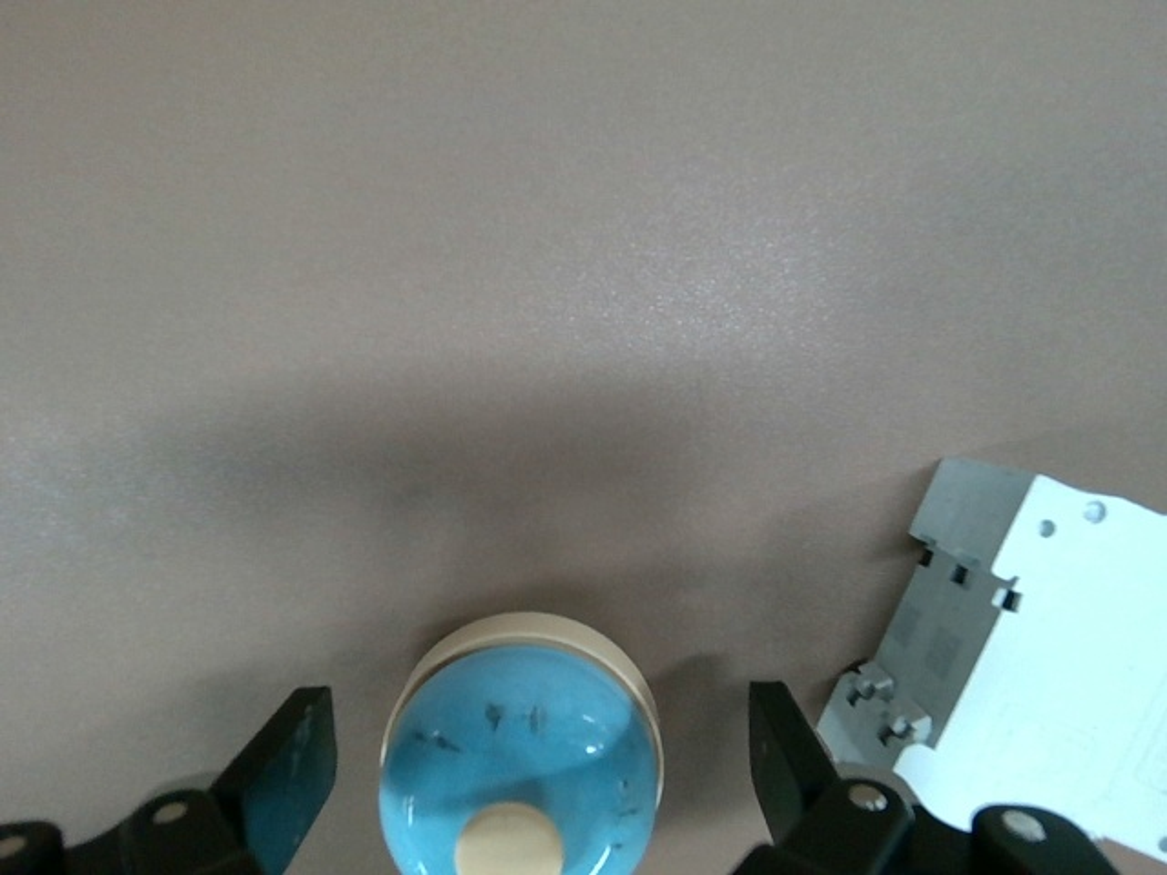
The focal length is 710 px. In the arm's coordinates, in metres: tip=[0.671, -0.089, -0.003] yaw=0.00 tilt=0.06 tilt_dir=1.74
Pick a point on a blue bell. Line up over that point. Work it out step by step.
Blue bell: pixel (522, 748)
Spot straight below the gripper: (541, 697)
Gap right in the picture ≈ -0.001 m
Gap up in the picture ≈ 0.003 m
Picture right, in the arm's axes = (cos(yaw), sin(yaw)) = (cos(0.00), sin(0.00)) = (1.000, 0.000)
Picture up, in the arm's axes = (-sin(yaw), cos(yaw)) = (0.000, 1.000)
Move = gap right × picture right + gap up × picture up = -0.001 × (1.000, 0.000) + 0.003 × (0.000, 1.000) = (-0.001, 0.003) m
New position = tip + move = (0.671, -0.089) + (-0.001, 0.003) = (0.670, -0.086) m
Length of the move = √((-0.001)² + 0.003²) = 0.003 m
Lined up before the move (within 0.02 m)? 0.003 < 0.02, so yes
